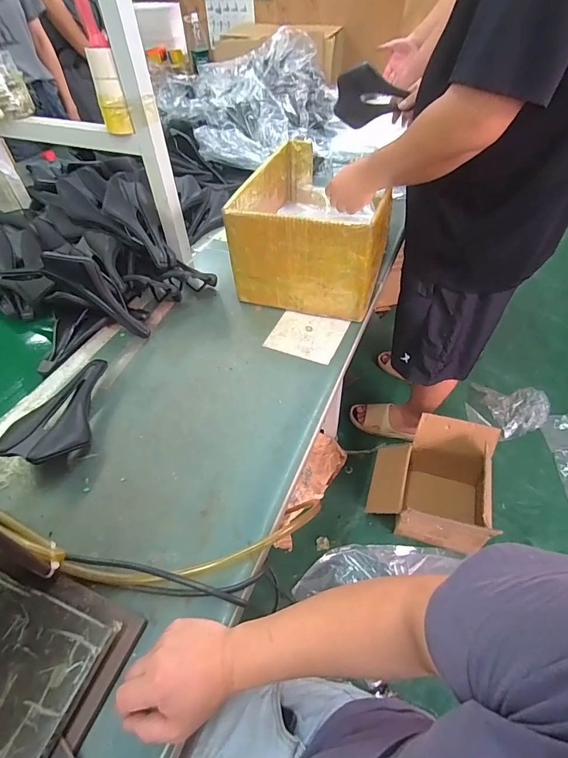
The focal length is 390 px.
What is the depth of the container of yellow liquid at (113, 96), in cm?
76.5
